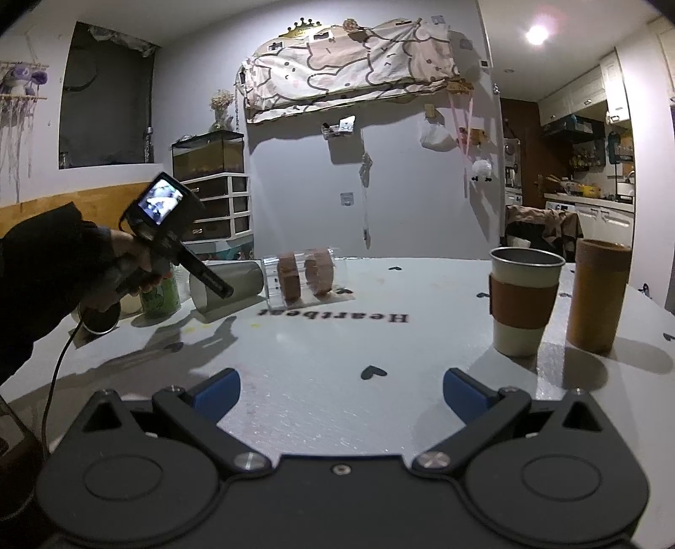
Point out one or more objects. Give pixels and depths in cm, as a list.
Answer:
- table (337, 358): 32.9 cm
- green can (157, 299): 45.4 cm
- tall brown cylinder (597, 295): 25.9 cm
- brown sleeve (522, 299): 26.9 cm

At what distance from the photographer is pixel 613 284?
0.24 metres

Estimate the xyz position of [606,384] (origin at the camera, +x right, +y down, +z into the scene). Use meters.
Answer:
(0.258, 0.090, 0.219)

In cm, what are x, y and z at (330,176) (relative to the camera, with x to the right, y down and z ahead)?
(-6.3, -50.7, 130.6)

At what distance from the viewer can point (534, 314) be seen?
269 millimetres

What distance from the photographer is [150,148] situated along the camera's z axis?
1387 mm

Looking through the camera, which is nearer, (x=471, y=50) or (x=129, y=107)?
(x=471, y=50)

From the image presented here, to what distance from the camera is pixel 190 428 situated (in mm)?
65

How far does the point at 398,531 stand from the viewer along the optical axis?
3.9 centimetres

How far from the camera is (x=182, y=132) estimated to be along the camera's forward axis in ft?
4.46

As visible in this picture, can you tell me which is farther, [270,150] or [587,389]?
[270,150]

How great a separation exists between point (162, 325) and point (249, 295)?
0.529 feet

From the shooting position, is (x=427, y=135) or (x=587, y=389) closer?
(x=587, y=389)

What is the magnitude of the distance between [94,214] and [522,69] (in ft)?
10.10

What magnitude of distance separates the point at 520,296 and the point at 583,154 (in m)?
3.37

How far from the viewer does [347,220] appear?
1.35 m

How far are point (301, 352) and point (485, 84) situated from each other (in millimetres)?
1319

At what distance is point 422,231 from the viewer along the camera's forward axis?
4.246ft
